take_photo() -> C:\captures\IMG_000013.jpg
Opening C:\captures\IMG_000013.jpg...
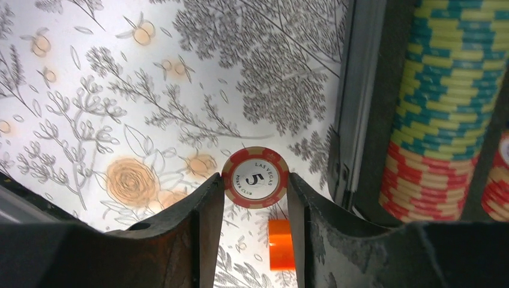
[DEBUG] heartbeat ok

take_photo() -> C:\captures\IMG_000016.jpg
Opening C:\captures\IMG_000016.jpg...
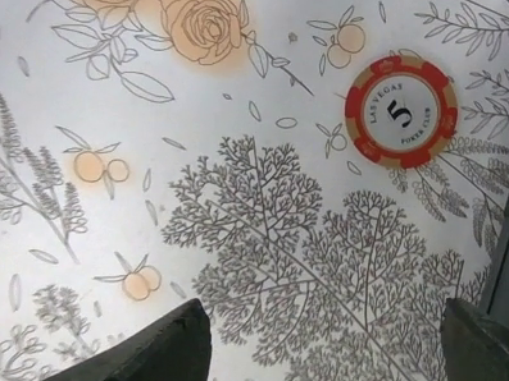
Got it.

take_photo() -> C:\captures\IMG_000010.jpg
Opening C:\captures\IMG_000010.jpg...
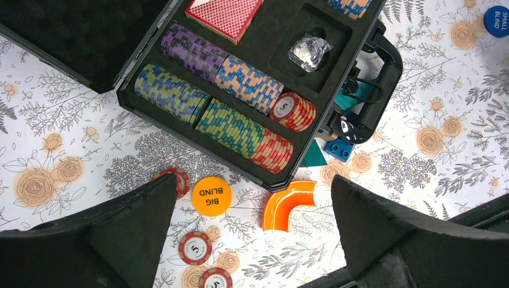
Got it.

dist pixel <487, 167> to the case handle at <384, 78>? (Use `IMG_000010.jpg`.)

~210 millimetres

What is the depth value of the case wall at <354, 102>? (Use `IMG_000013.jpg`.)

~126 millimetres

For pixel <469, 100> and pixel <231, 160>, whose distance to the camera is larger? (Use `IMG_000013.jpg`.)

pixel <231, 160>

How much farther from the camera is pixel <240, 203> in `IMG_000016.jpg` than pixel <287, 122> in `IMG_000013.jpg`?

33 millimetres

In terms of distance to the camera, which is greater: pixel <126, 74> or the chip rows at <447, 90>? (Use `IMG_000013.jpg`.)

pixel <126, 74>

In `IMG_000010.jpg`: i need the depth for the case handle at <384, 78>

~318 millimetres

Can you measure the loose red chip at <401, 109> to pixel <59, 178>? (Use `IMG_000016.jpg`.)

~128 millimetres

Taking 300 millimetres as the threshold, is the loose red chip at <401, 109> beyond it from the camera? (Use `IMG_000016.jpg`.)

no

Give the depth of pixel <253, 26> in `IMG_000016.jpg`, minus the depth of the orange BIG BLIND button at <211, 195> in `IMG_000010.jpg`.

-111 millimetres

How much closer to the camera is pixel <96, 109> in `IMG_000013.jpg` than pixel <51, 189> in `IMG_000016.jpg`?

41 millimetres

